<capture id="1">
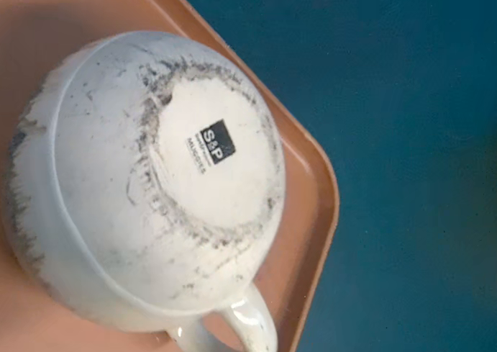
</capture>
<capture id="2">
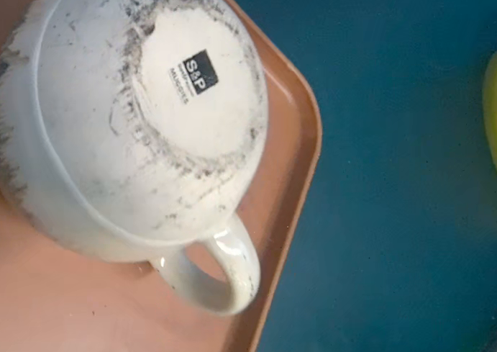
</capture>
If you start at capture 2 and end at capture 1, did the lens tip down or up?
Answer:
up
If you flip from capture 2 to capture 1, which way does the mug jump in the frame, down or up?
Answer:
down
